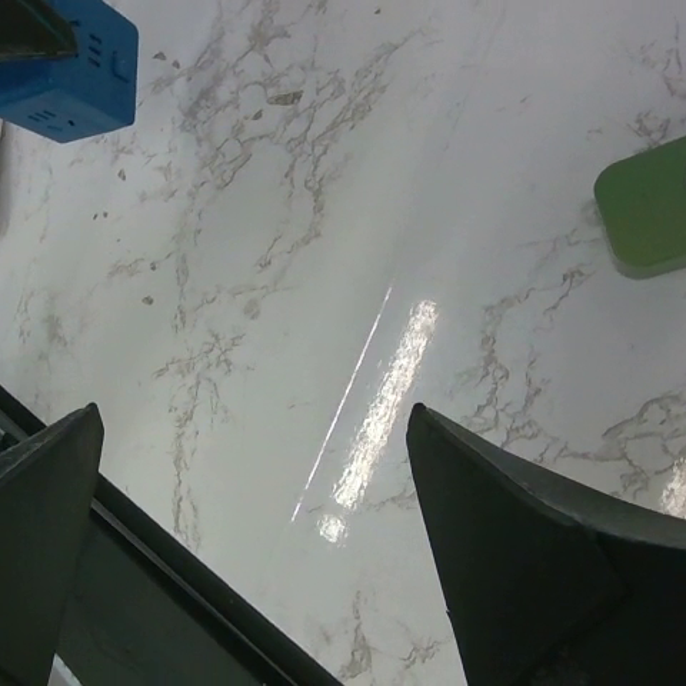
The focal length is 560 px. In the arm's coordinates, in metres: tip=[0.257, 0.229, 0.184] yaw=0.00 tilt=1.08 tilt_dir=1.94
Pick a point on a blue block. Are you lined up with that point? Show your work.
Blue block: at (80, 96)
Spot straight below the gripper: (439, 411)
Offset right in the picture ≈ -0.138 m
Offset up in the picture ≈ 0.159 m
Picture right, in the arm's axes = (cos(yaw), sin(yaw)) = (cos(0.00), sin(0.00)) = (1.000, 0.000)
Picture up, in the arm's axes = (-sin(yaw), cos(yaw)) = (0.000, 1.000)
Move = offset right × picture right + offset up × picture up = -0.138 × (1.000, 0.000) + 0.159 × (0.000, 1.000) = (-0.138, 0.159) m
Goal = tip + move = (0.257, 0.229) + (-0.138, 0.159) = (0.119, 0.388) m
Length of the move = √((-0.138)² + 0.159²) = 0.211 m
Lined up (within 0.02 m)? 0.211 ≥ 0.02, so no
